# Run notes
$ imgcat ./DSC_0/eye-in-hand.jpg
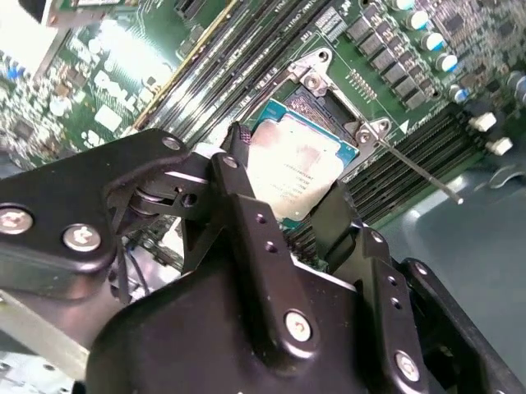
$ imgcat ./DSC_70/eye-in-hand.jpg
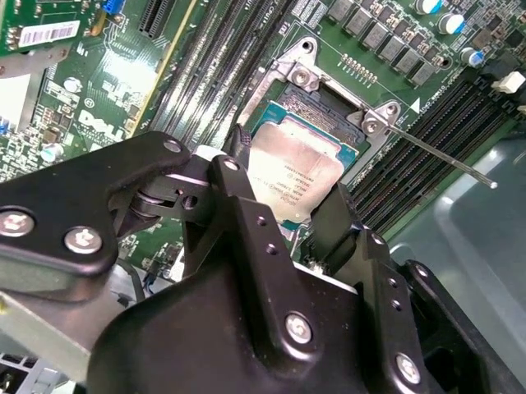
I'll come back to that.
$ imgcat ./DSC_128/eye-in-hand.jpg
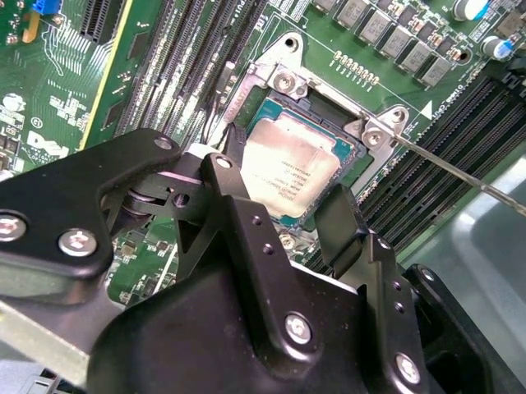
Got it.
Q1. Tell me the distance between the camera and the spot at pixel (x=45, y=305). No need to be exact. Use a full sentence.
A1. Measured from the camera, the spot at pixel (x=45, y=305) is 6 centimeters away.

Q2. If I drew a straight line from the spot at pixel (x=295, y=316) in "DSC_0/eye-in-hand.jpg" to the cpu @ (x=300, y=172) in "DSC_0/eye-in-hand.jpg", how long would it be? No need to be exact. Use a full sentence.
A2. The distance separating the spot at pixel (x=295, y=316) in "DSC_0/eye-in-hand.jpg" and the cpu @ (x=300, y=172) in "DSC_0/eye-in-hand.jpg" is roughly 9 centimeters.

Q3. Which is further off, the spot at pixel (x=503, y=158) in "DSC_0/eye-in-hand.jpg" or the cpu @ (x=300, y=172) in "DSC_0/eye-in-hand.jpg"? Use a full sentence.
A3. In terms of distance to the camera, between the spot at pixel (x=503, y=158) in "DSC_0/eye-in-hand.jpg" and the cpu @ (x=300, y=172) in "DSC_0/eye-in-hand.jpg" the larger belongs to the spot at pixel (x=503, y=158) in "DSC_0/eye-in-hand.jpg".

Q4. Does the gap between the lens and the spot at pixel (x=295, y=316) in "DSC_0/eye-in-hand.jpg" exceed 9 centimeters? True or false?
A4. false

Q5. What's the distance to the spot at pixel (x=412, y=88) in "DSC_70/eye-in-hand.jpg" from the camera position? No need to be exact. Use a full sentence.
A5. The camera sees the spot at pixel (x=412, y=88) in "DSC_70/eye-in-hand.jpg" at a depth of 17 centimeters.

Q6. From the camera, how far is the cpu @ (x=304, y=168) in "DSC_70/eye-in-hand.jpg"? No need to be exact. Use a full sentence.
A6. The camera is separated from the cpu @ (x=304, y=168) in "DSC_70/eye-in-hand.jpg" by 15 centimeters.

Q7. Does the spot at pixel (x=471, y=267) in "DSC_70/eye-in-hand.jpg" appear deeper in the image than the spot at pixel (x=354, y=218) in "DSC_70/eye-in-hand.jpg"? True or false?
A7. true

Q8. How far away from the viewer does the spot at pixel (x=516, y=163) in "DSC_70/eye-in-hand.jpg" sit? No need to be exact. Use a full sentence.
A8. Seen from the camera, the spot at pixel (x=516, y=163) in "DSC_70/eye-in-hand.jpg" lies at a depth of 17 centimeters.

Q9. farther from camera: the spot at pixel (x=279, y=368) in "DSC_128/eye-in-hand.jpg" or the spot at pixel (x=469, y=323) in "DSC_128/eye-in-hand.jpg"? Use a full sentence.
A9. Between the spot at pixel (x=279, y=368) in "DSC_128/eye-in-hand.jpg" and the spot at pixel (x=469, y=323) in "DSC_128/eye-in-hand.jpg", the object deeper in the scene is the spot at pixel (x=469, y=323) in "DSC_128/eye-in-hand.jpg".

